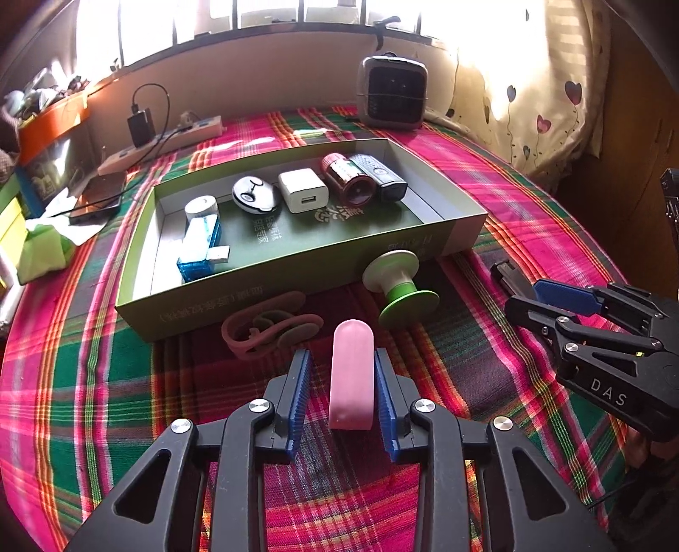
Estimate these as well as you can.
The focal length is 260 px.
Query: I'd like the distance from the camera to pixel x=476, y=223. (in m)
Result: around 0.162 meters
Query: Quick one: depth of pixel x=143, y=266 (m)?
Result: around 0.140 meters
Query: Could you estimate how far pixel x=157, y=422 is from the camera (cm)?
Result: around 9.7 centimeters
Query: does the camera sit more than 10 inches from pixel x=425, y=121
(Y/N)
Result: Y
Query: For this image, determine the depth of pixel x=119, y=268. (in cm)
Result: around 16.2 centimeters
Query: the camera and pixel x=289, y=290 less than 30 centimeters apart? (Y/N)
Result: Y
